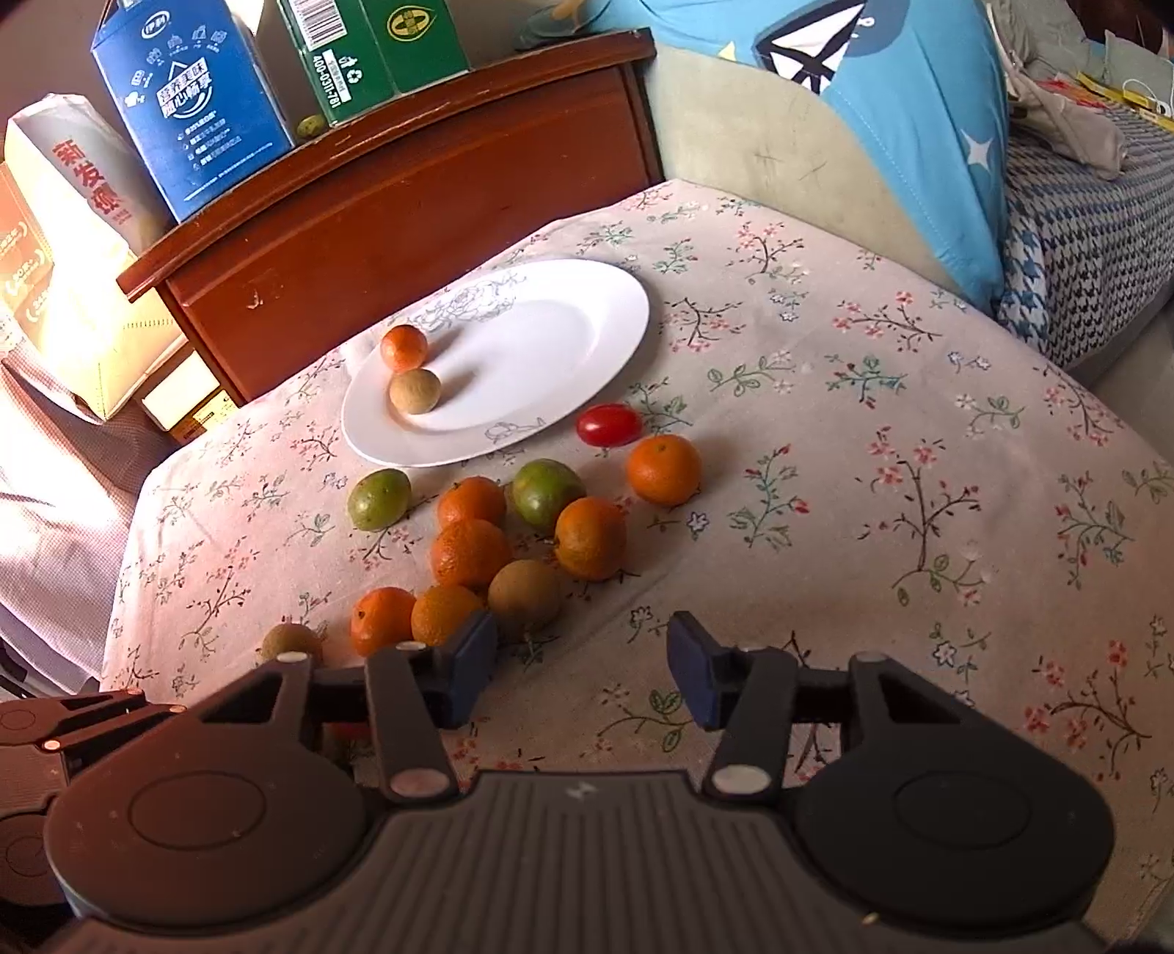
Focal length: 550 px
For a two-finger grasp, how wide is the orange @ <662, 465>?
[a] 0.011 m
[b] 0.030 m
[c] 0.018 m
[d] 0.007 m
[b] 0.030 m
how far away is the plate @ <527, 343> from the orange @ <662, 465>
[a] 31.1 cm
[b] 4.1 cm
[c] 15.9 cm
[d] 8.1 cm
[c] 15.9 cm
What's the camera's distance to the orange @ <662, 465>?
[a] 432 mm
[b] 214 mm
[b] 214 mm
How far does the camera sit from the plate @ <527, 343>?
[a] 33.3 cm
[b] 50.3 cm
[a] 33.3 cm
